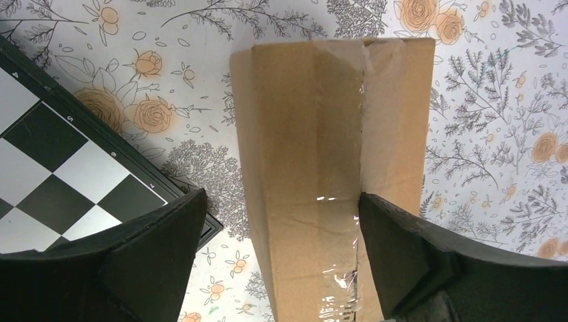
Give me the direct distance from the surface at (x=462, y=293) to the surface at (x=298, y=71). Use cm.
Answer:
9.6
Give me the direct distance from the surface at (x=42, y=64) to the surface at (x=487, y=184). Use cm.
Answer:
46.0
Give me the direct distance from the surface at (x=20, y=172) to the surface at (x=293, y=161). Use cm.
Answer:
19.8
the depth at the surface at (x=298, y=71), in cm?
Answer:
12.2
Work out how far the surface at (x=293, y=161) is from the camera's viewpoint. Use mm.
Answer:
135
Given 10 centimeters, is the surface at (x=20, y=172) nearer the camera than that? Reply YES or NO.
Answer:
NO
